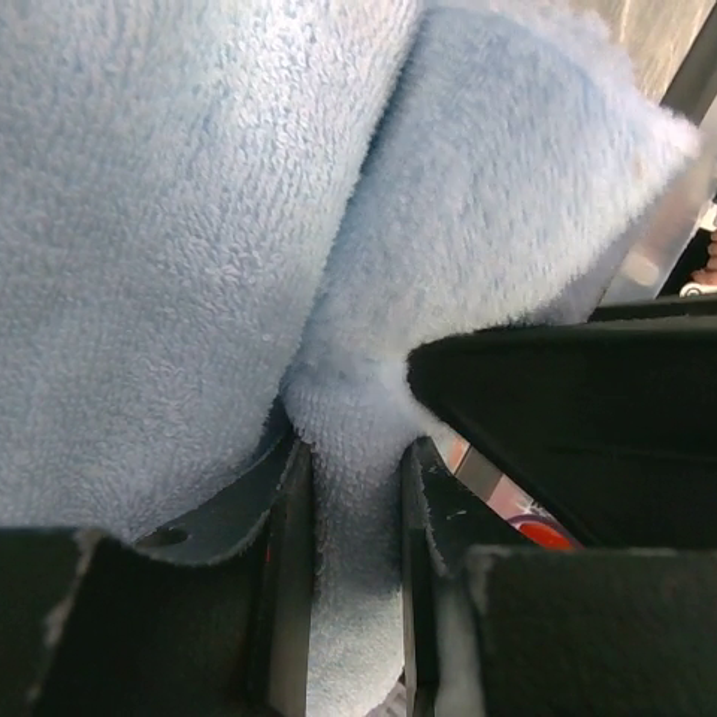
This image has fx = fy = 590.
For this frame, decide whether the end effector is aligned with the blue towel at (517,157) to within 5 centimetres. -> No.
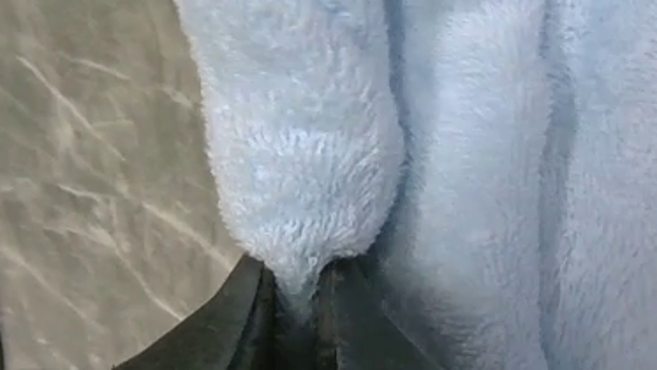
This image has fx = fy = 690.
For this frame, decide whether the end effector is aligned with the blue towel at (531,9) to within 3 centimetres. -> No.
